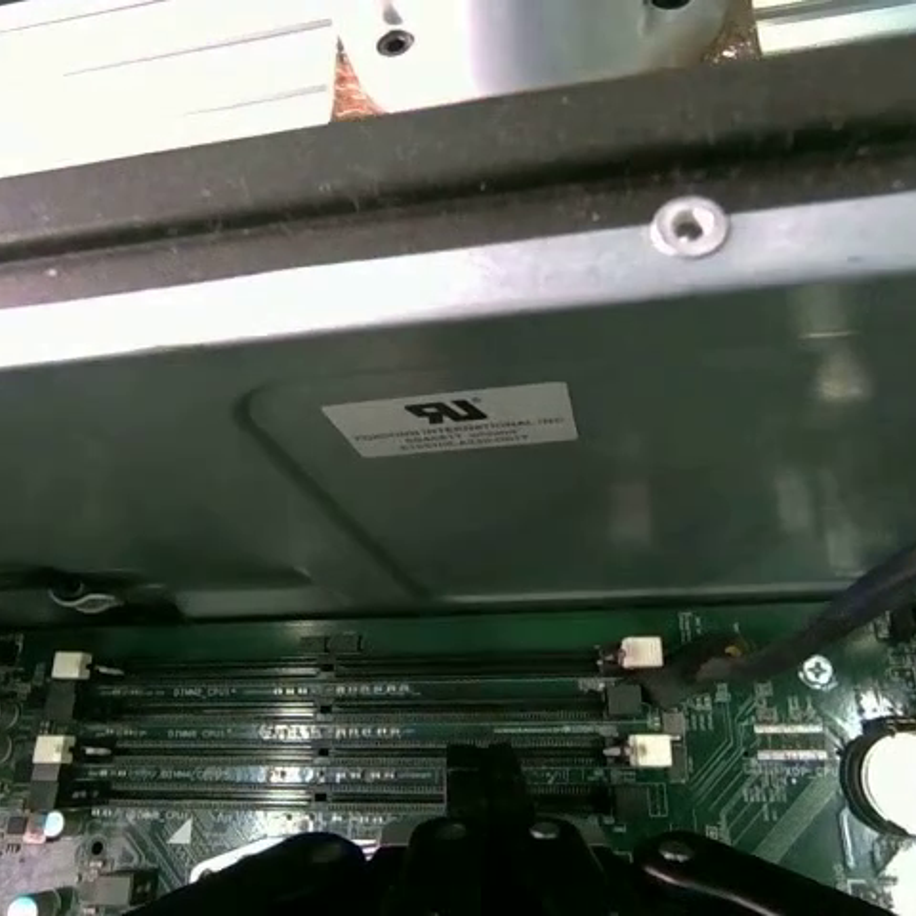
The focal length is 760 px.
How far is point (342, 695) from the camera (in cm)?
18.7
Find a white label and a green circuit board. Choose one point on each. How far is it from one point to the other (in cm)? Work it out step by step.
White label: pixel (523, 415), depth ≈ 9.1 cm
Green circuit board: pixel (235, 735), depth ≈ 18.7 cm
Gap in the image plane ≈ 9.6 cm
Depth gap = 18.7 − 9.1 = 9.6 cm
Distance = √(gap in the image plane² + depth gap²) = √(9.6² + 9.6²) = 13.6 cm
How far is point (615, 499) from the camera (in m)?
0.119
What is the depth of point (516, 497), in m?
0.118
